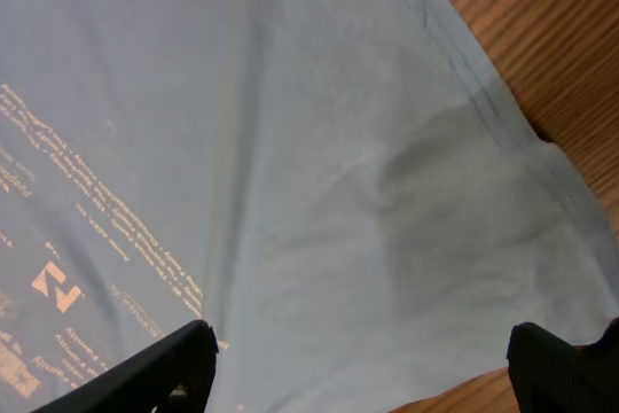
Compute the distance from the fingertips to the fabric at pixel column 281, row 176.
About 14.4cm straight-line.

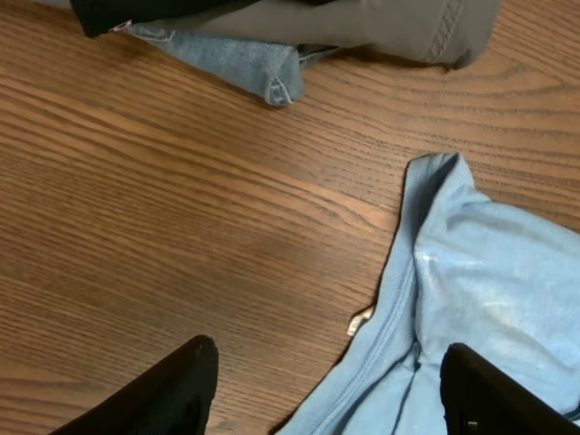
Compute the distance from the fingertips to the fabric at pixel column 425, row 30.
About 18.3cm straight-line.

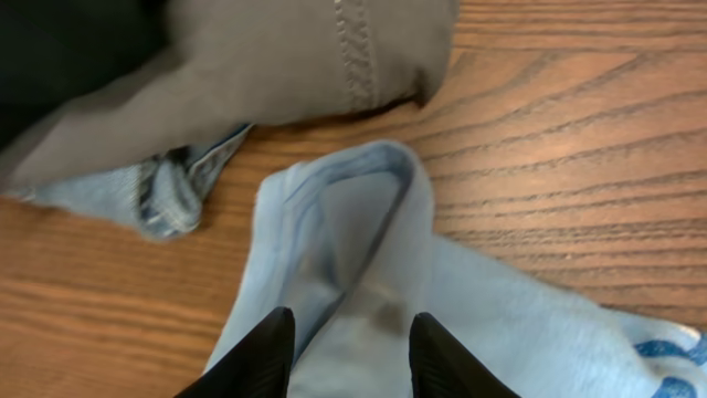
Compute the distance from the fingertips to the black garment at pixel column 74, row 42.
About 10.0cm straight-line.

